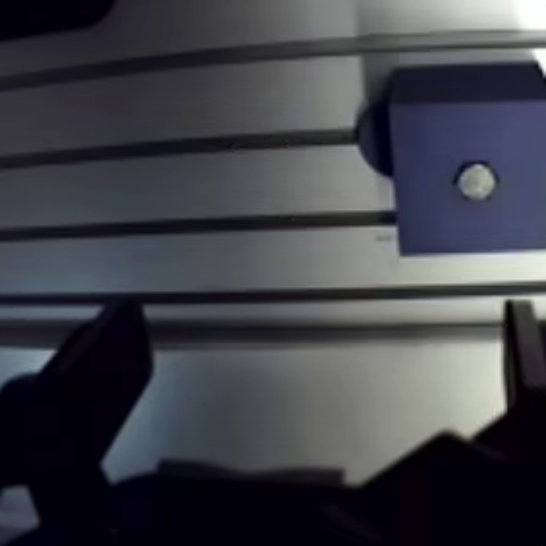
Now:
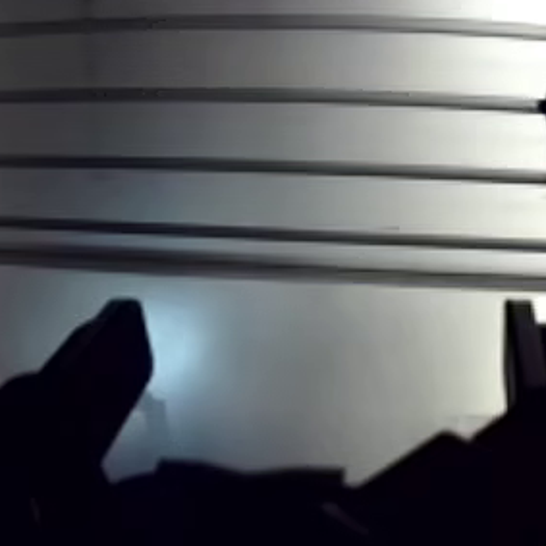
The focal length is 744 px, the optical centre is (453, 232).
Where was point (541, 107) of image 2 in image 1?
[351, 136]
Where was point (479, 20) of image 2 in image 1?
[261, 43]
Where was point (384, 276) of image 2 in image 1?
[218, 337]
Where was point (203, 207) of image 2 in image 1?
[29, 276]
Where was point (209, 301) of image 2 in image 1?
hidden
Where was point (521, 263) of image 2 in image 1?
[370, 313]
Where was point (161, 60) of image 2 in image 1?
out of view
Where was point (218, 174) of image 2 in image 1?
[34, 242]
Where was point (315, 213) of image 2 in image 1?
[134, 275]
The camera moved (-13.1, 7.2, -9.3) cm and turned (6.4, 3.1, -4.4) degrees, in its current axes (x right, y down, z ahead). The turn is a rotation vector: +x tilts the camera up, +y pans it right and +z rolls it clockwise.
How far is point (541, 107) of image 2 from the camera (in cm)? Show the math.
Match in image 1: (351, 136)
Lens distortion: small
With the camera's turn undone = (351, 136) rotated by (-6.4, -3.1, 4.4) degrees = (315, 210)
Parallax in x = 315 - 541 = -226 px
Pixels from centre = 315 - 453 = -138 px
Depth = (focal length * move right - pixels from centre * move ahead) / parallax = (744 * (-13.1) - (-138) * (-9.3)) / (-226) = (-9746.4 - 1283.4) / (-226) = -11029.8 / (-226) = 48.8 cm
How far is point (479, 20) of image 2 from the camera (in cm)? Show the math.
Match in image 1: (261, 43)
Lens distortion: too large to triangulate
Depth by eye ~ 46.8 cm
